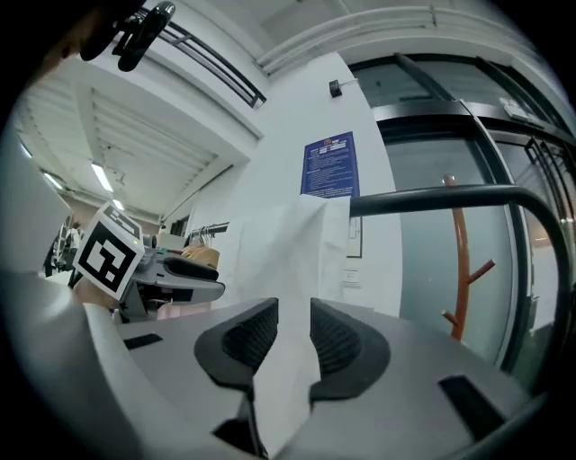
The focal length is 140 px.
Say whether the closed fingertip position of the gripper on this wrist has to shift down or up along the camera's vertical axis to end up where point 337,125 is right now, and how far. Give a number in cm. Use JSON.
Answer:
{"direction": "up", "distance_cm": 71.4}

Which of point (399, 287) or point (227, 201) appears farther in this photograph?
point (227, 201)

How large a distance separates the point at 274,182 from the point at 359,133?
0.583 m

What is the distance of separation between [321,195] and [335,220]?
1.625ft

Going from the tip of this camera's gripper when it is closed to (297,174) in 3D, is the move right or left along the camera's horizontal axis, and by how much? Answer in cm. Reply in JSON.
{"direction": "right", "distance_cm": 4.1}

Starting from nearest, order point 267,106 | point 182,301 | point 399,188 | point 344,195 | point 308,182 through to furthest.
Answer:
point 182,301, point 344,195, point 308,182, point 399,188, point 267,106

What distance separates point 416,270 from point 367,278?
43.0cm

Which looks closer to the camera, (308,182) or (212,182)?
(308,182)

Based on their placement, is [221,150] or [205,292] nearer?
[205,292]

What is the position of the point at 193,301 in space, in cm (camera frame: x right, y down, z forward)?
(-13.1, 9.2, 14.6)

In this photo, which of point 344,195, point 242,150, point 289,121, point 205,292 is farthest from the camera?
point 242,150

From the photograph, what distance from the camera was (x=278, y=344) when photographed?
57.9 cm

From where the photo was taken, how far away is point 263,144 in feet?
3.682

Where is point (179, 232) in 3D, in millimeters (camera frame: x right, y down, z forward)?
(-3348, 1, 3391)

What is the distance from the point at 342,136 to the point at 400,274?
2.441 ft

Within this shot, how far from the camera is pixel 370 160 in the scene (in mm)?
535

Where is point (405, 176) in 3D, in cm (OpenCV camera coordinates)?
(82.2, -40.4, 77.2)

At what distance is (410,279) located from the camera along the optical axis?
579mm

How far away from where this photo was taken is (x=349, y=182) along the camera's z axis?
568 mm

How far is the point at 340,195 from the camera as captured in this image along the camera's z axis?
57.9 cm

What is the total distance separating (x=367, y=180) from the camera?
0.525 metres

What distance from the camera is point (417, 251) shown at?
23.38 inches

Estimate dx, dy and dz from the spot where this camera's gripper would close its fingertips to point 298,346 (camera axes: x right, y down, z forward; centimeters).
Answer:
(3.9, 48.9, 42.6)

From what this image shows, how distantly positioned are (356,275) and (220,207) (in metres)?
1.327

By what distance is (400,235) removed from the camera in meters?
0.418

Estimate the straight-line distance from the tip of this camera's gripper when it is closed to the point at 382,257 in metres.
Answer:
0.470

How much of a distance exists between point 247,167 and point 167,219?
4765 millimetres
